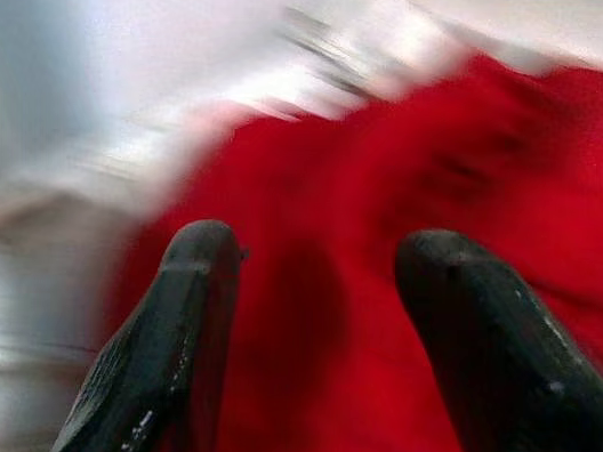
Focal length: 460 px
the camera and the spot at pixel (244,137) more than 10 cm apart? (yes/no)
Yes.
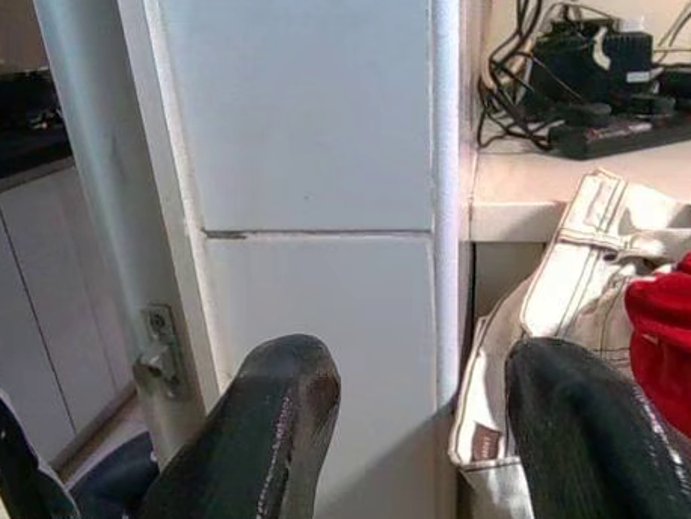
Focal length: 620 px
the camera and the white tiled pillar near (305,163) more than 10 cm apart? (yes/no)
Yes.
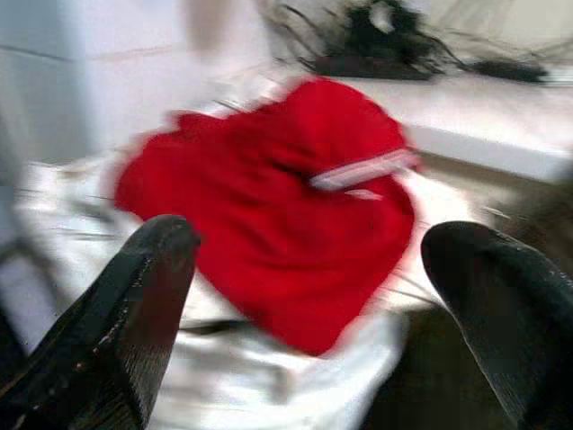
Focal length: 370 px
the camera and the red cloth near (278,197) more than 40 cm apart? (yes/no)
No.
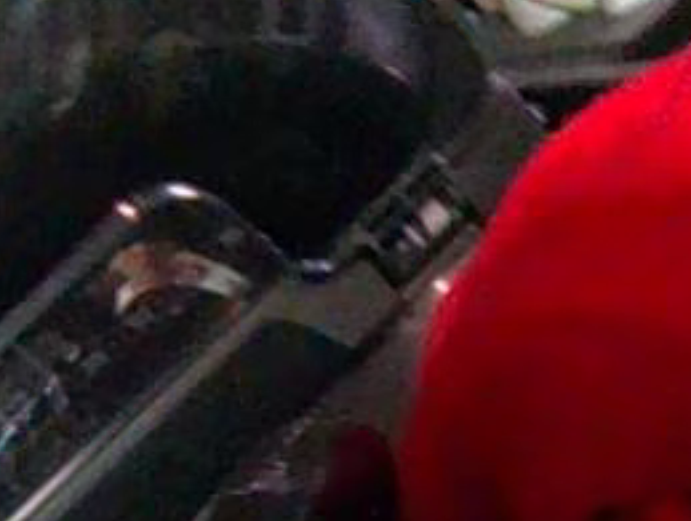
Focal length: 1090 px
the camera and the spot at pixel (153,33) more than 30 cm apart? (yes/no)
Yes.
